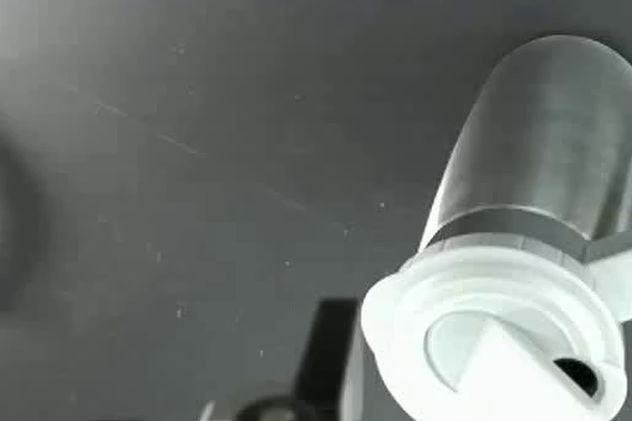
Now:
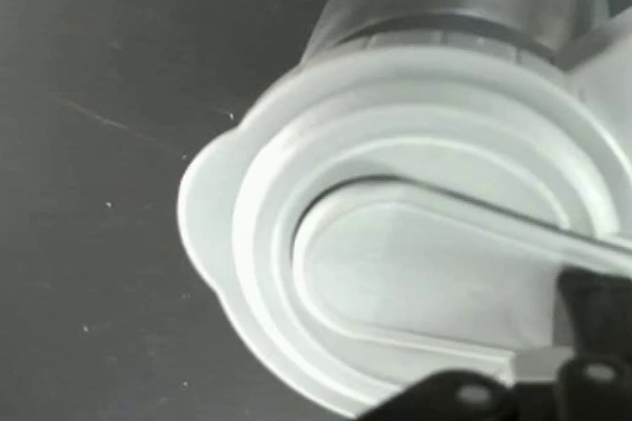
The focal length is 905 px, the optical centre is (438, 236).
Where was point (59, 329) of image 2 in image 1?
[242, 351]
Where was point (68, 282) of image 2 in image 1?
[252, 317]
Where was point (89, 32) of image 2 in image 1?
[284, 142]
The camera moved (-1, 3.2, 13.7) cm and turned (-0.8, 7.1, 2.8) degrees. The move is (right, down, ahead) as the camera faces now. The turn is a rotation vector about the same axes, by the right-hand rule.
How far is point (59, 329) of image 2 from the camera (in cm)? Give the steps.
Match in image 1: (242, 351)
Lens distortion: small
Corrected for the turn = (242, 351) rotated by (0.8, -7.1, -2.8) degrees = (127, 355)
Shift in x = 127 - 59 = 68 px
Pixels from centre = 127 - 438 = -311 px
Depth = (focal length * move right - pixels from centre * move ahead) / shift = (905 * (-1) - (-311) * 13.7) / 68 = (-905 - (-4260.7)) / 68 = 3355.7 / 68 = 49.3 cm
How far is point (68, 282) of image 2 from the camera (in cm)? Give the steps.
Match in image 1: (252, 317)
Lens distortion: small
Corrected for the turn = (252, 317) rotated by (0.8, -7.1, -2.8) degrees = (136, 319)
Shift in x = 136 - 68 = 68 px
Pixels from centre = 136 - 438 = -302 px
Depth = (focal length * move right - pixels from centre * move ahead) / shift = (905 * (-1) - (-302) * 13.7) / 68 = (-905 - (-4137.4)) / 68 = 3232.4 / 68 = 47.5 cm
